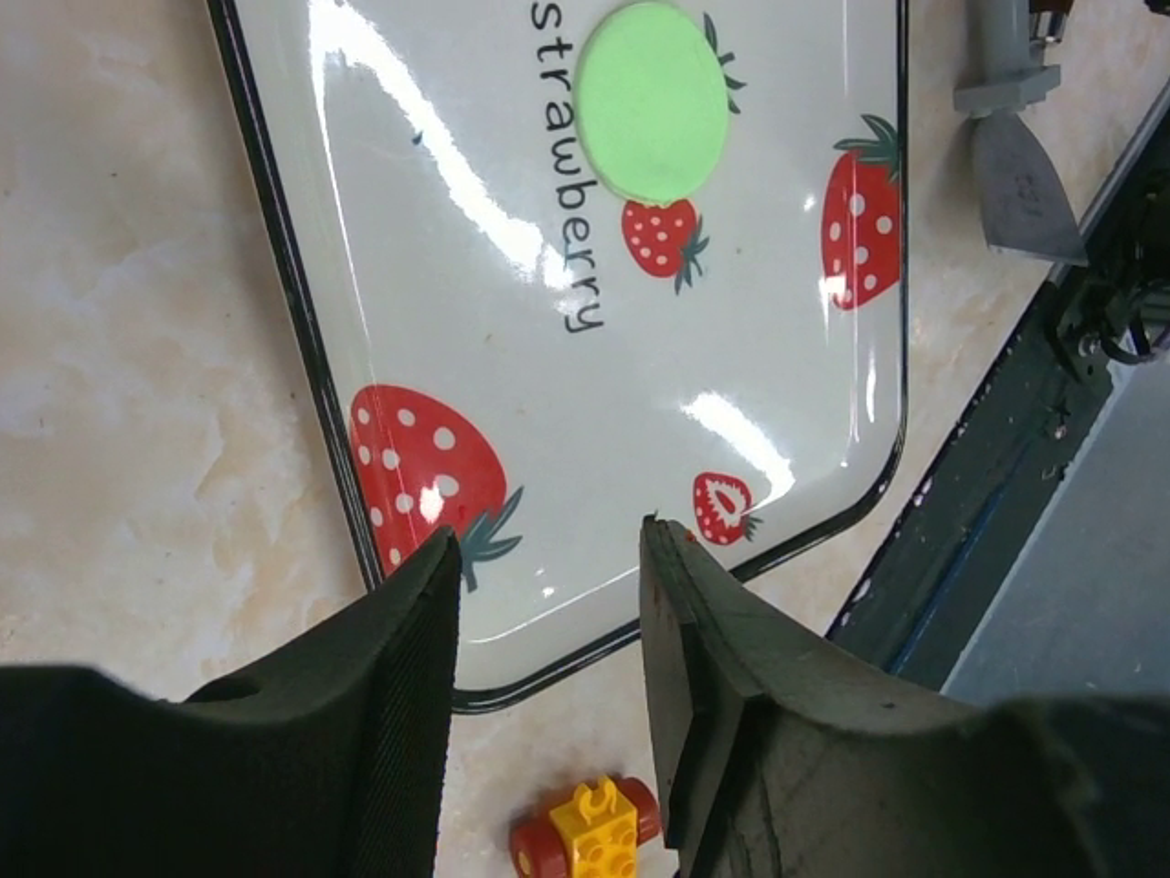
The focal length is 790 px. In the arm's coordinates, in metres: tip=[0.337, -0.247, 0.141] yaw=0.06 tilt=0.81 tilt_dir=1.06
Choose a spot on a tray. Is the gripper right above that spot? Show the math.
Tray: at (573, 388)
Where the gripper would land: (375, 429)
Offset right in the picture ~ 0.077 m
Offset up in the picture ~ 0.007 m
Picture right, in the arm's axes = (cos(yaw), sin(yaw)) = (cos(0.06), sin(0.06)) = (0.998, 0.060)
Picture up, in the arm's axes = (-sin(yaw), cos(yaw)) = (-0.060, 0.998)
Move = offset right * picture right + offset up * picture up = 0.077 * (0.998, 0.060) + 0.007 * (-0.060, 0.998) = (0.076, 0.012) m
Goal = tip + move = (0.337, -0.247) + (0.076, 0.012) = (0.413, -0.235) m
Distance to move = sqrt(0.076**2 + 0.012**2) = 0.077 m
Lined up (within 0.02 m)? 0.077 >= 0.02, so no
